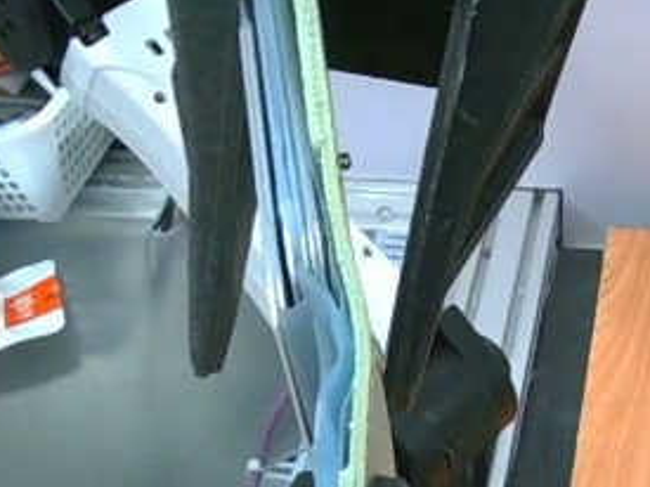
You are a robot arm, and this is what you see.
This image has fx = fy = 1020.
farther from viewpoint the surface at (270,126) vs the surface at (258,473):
the surface at (258,473)
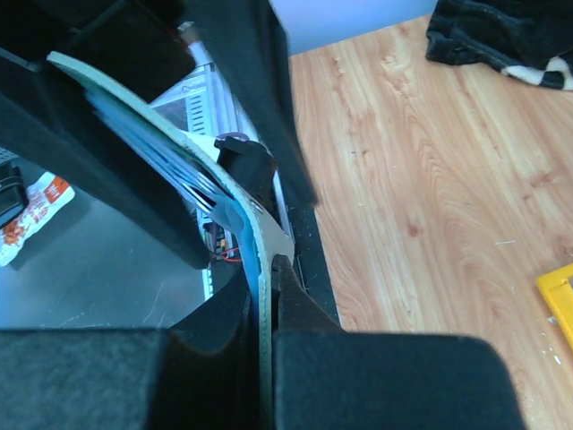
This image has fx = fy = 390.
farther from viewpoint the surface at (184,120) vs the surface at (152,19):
the surface at (184,120)
